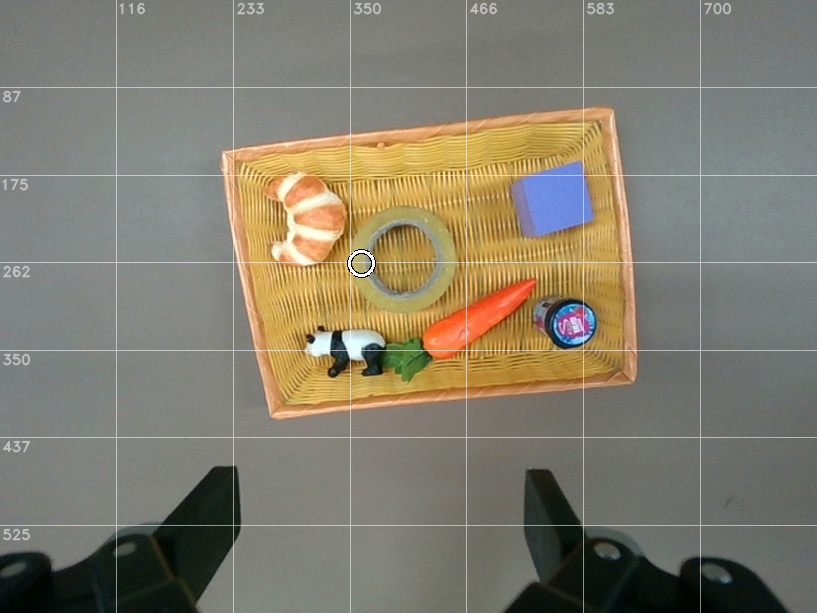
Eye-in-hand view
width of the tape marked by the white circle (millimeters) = 111
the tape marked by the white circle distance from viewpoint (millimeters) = 517
